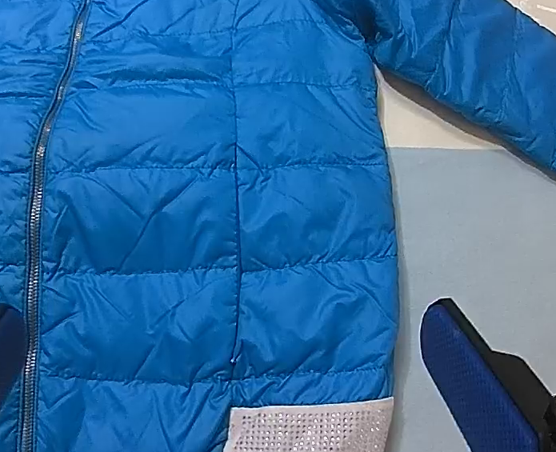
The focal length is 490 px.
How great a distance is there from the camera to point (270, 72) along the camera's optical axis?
337 millimetres

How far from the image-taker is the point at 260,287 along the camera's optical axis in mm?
289

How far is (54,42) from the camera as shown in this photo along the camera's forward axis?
34.4 cm

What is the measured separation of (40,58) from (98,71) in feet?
0.190

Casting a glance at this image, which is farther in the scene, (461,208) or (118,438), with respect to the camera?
(461,208)

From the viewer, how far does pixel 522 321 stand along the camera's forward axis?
1.031ft

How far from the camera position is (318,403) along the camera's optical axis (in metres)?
0.265

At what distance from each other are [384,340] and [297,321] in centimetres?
5.2

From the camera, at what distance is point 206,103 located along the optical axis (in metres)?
0.317

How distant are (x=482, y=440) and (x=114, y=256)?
244mm

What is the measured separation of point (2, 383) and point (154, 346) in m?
0.182

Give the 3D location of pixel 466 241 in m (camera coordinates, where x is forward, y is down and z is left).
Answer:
(0.331, 0.014, -0.134)

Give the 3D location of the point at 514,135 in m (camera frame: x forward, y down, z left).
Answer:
(0.351, -0.065, -0.189)

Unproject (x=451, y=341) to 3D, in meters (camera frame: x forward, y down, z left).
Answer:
(0.104, 0.027, -0.040)

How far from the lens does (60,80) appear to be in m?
0.324

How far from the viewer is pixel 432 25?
0.359 meters

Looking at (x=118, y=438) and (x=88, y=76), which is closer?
(x=118, y=438)

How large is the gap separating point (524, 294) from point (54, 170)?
33.5cm

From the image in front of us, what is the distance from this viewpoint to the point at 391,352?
0.272 meters

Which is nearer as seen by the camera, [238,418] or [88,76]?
[238,418]

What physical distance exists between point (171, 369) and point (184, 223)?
88mm
